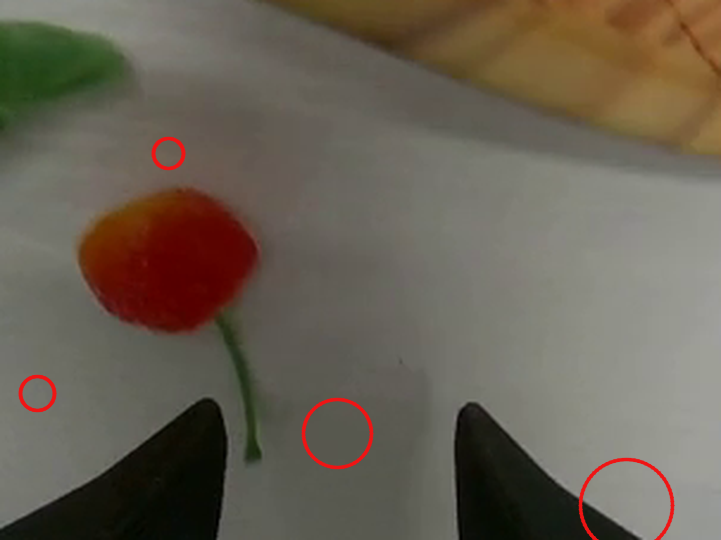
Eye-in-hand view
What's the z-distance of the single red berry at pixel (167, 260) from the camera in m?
It's about 0.138 metres away.

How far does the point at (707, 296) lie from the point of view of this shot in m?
That's 0.165 metres.

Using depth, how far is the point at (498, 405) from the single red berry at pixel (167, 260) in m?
It comes to 0.068 metres.

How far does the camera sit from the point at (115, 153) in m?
It's roughly 0.144 metres from the lens.

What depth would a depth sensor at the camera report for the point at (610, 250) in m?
Looks like 0.160 metres.

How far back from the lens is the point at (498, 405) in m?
Looks like 0.170 metres.

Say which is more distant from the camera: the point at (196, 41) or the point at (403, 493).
The point at (403, 493) is the farther one.

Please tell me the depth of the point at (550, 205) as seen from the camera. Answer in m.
0.155 metres.

